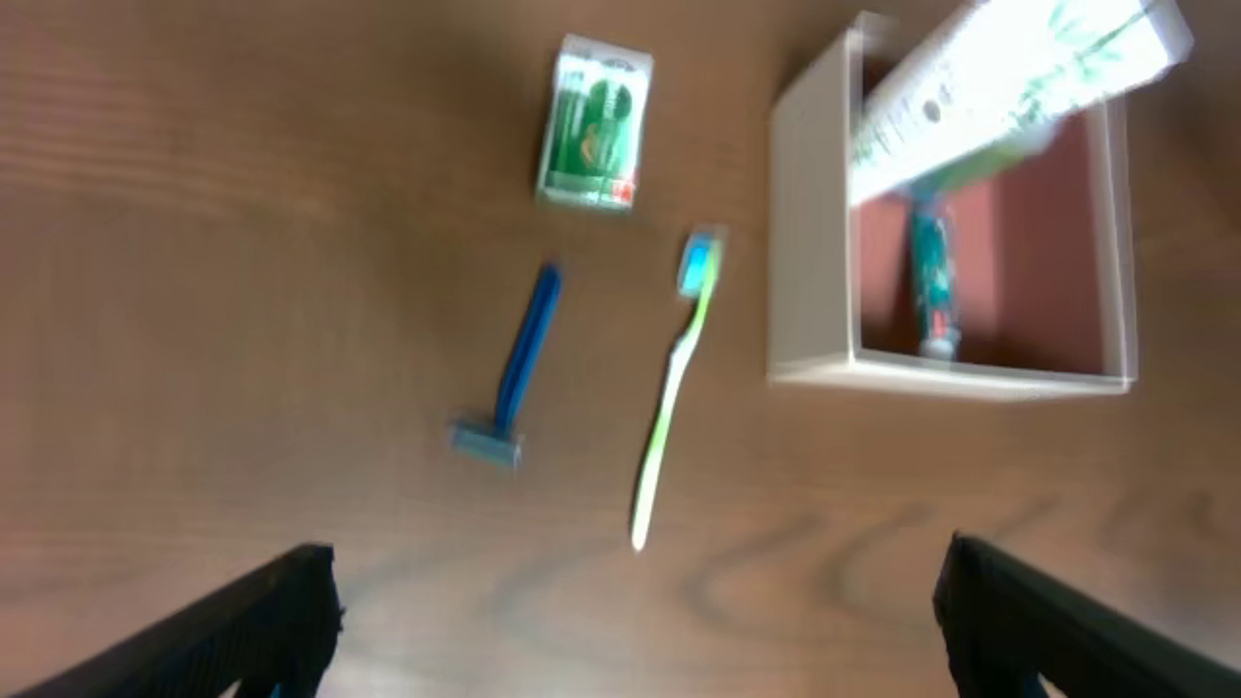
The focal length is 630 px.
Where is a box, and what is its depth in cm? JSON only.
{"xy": [1040, 220], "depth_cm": 43.2}
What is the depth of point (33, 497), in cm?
29.8
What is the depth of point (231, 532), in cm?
31.7
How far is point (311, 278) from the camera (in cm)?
34.4
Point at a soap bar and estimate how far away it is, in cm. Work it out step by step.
Position in the image: (602, 86)
Opposite edges: (549, 116), (641, 131)
Size in the image = sqrt((641 - 549)**2 + (131 - 116)**2) = 93 px
Physical size ~ 5.5 cm
Distance from the camera = focal length * physical size / size in the image = 630 * 5.5 / 93 = 37.3 cm
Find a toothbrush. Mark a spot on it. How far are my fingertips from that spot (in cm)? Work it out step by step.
Where the fingertips would meet: pixel (619, 573), depth ~ 9.5 cm
Toothbrush: pixel (704, 249), depth ~ 40.2 cm
Ahead = object depth - fingertip depth = 40.2 - 9.5 = 30.7 cm
Right of the fingertips ~ 5.1 cm
Down from the fingertips ~ -9.8 cm
Distance = sqrt(ahead**2 + right**2 + down**2) = sqrt(30.7**2 + 5.1**2 + (-9.8)**2) = 32.6 cm
